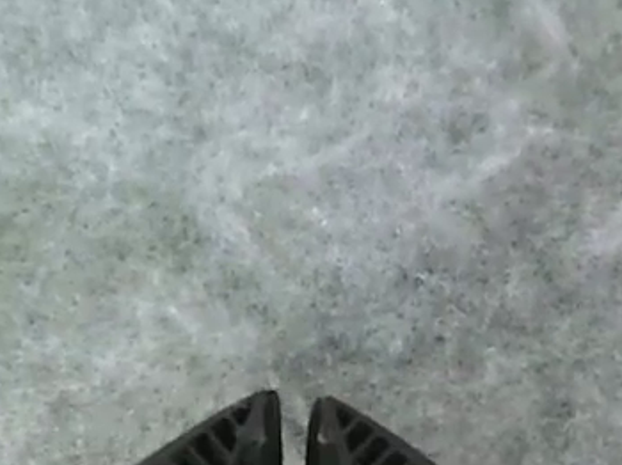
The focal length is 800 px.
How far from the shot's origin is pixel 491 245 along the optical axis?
0.149m

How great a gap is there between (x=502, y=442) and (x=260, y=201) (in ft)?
0.202

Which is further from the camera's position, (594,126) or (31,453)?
(594,126)

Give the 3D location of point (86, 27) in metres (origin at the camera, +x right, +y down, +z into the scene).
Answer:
(-0.040, -0.036, 0.146)

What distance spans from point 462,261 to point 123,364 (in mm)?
63

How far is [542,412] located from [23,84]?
4.31 inches

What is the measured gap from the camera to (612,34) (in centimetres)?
15.8

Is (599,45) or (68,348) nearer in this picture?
(68,348)

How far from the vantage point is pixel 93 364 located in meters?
0.137

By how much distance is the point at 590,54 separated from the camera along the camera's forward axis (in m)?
0.157

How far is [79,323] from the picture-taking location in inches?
5.44

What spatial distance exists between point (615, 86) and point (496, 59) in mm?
24

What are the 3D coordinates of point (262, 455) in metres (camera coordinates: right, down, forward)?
(-0.007, 0.031, 0.112)

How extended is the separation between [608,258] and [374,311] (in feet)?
0.151

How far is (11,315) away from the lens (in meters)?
0.137

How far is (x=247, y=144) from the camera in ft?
0.480

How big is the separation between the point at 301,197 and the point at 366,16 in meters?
0.037

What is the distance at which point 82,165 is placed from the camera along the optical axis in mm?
143

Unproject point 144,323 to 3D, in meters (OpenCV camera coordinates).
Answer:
(-0.029, 0.016, 0.139)

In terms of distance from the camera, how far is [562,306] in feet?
0.488
